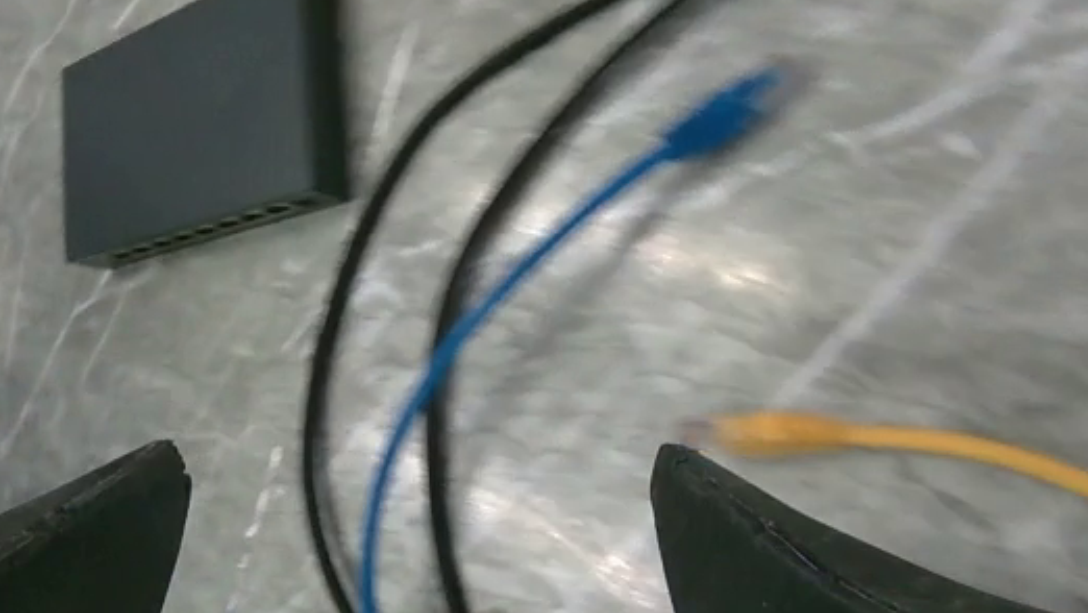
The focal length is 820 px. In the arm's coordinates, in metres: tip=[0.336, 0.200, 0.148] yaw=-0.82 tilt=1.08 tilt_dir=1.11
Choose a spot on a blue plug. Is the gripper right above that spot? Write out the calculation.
Blue plug: at (726, 113)
Going straight down, the gripper lands at: (668, 455)
Offset right in the image ≈ 0.026 m
Offset up in the image ≈ 0.101 m
Image right, in the arm's axes = (cos(yaw), sin(yaw)) = (cos(-0.82), sin(-0.82)) = (0.682, -0.731)
Image up, in the arm's axes = (-sin(yaw), cos(yaw)) = (0.731, 0.682)
Move = offset right · image right + offset up · image up = 0.026 · (0.682, -0.731) + 0.101 · (0.731, 0.682) = (0.092, 0.050) m
Target = tip + move = (0.336, 0.200) + (0.092, 0.050) = (0.428, 0.250) m
Distance to move = √(0.092² + 0.050²) = 0.105 m
Lined up (within 0.02 m)? 0.105 ≥ 0.02, so no
